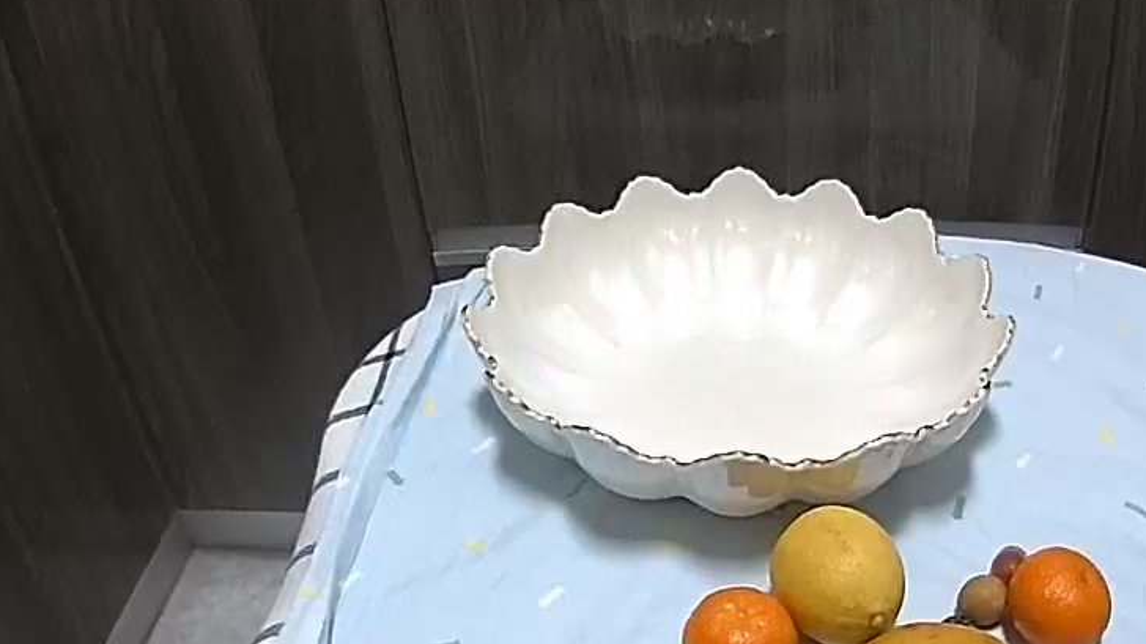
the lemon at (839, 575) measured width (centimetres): 5.0
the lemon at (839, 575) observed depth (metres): 0.367
